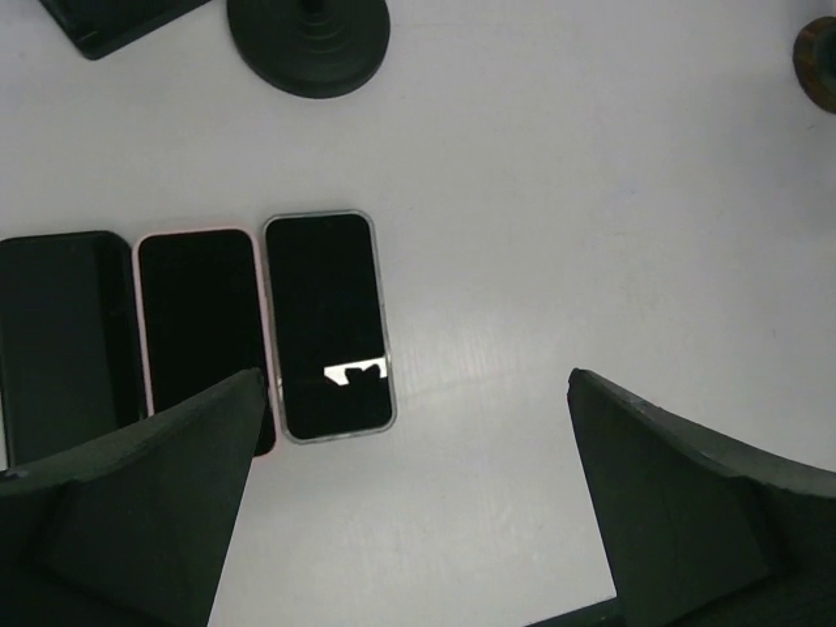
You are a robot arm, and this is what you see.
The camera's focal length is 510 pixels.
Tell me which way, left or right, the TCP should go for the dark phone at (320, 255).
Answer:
Left
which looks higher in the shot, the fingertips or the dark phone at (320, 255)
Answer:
The dark phone at (320, 255)
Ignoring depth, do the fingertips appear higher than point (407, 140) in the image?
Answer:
No
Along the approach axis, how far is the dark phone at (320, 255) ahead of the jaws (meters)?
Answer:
0.170 meters
